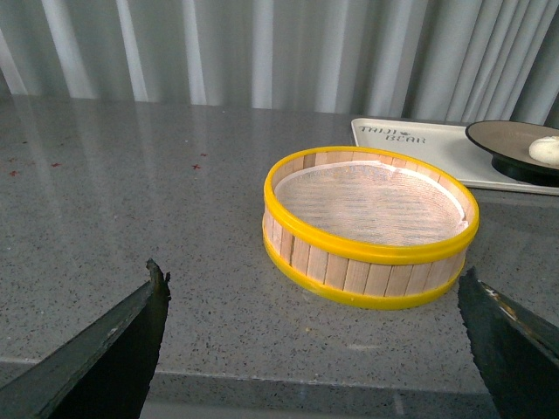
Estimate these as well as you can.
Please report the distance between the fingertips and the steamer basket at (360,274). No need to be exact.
That's about 19 cm.
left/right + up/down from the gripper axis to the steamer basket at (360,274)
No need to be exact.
You'd move 6 cm right and 12 cm down.
